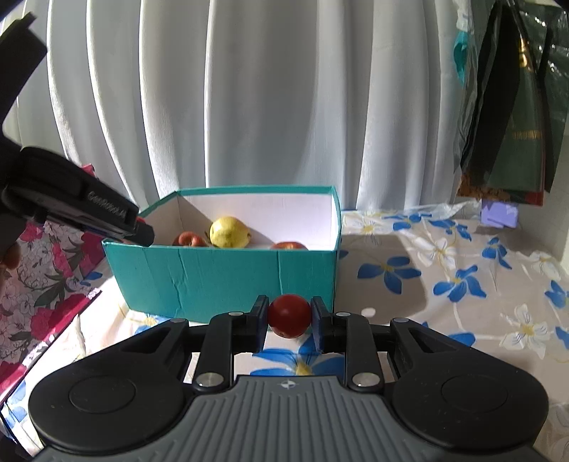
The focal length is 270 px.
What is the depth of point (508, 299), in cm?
28.7
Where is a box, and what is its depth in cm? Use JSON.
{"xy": [192, 283], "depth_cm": 27.2}
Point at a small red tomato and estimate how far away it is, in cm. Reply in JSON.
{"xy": [289, 310], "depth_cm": 13.0}
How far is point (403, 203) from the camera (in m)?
0.58
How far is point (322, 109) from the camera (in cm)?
50.2
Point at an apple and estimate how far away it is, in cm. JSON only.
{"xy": [186, 239], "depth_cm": 39.0}
